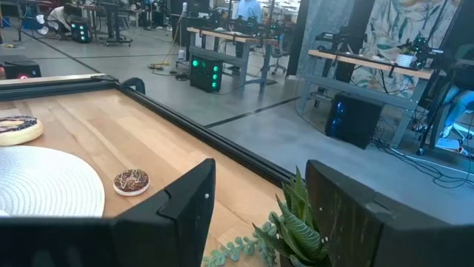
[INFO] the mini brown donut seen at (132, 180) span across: 5 centimetres
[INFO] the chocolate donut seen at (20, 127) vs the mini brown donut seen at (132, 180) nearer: The mini brown donut
